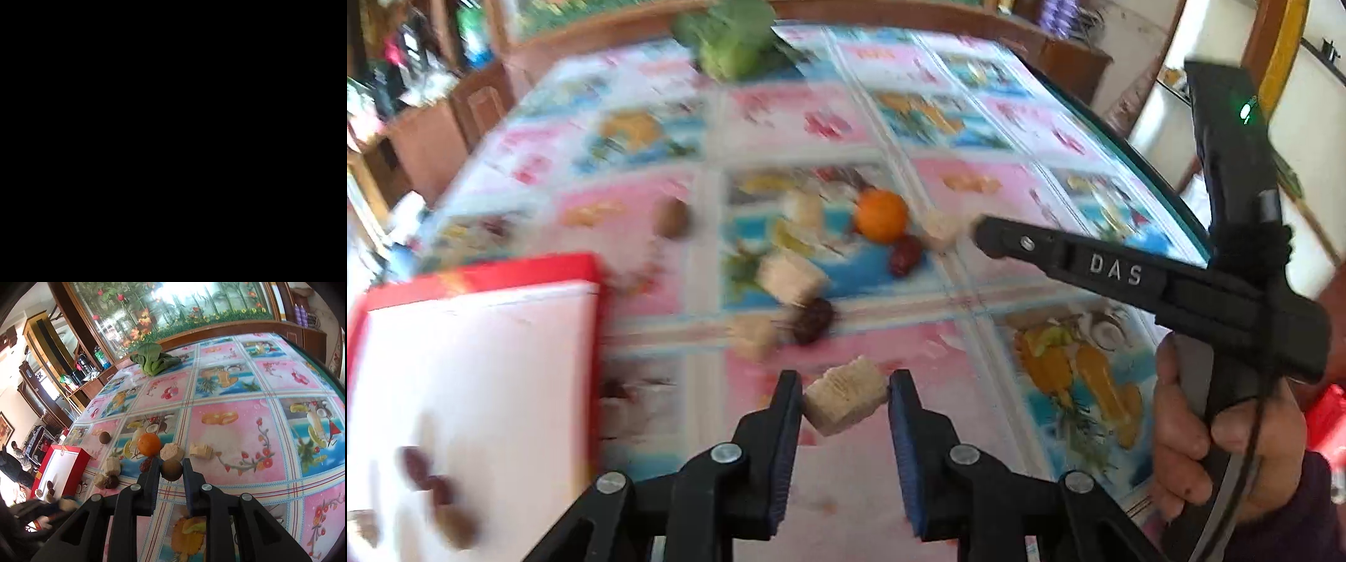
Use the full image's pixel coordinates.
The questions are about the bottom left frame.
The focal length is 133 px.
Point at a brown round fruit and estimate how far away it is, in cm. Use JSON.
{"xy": [172, 469], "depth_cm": 10.8}
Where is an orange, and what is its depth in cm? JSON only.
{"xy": [149, 444], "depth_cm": 16.9}
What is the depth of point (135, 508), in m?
0.064
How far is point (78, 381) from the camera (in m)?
1.353
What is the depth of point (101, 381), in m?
1.313
